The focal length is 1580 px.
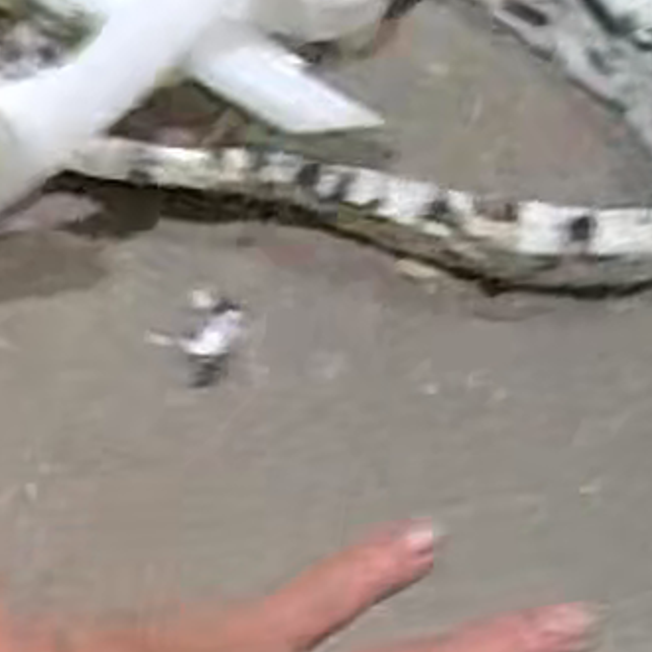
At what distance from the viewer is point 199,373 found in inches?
22.52

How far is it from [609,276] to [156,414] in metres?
0.180

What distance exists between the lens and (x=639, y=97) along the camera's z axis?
636mm

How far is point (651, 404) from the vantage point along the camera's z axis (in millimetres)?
580

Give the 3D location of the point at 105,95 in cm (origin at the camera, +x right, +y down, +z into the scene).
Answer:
(-7.7, -8.1, 54.7)

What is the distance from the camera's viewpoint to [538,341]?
593 mm

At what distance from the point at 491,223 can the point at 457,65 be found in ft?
0.405

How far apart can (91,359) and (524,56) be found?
9.21 inches

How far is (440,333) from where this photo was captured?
59.2 cm

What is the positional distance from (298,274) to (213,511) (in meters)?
0.103

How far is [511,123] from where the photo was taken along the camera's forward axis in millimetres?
657

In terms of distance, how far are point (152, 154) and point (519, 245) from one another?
139 mm

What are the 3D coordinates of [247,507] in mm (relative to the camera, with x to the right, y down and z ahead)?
(-27, 61, 546)

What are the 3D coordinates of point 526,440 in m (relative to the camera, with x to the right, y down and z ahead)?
(0.072, 0.040, 0.570)

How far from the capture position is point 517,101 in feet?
2.165

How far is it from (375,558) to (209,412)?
16.9cm

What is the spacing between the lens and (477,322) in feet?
1.958

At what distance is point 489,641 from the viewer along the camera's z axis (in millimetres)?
395
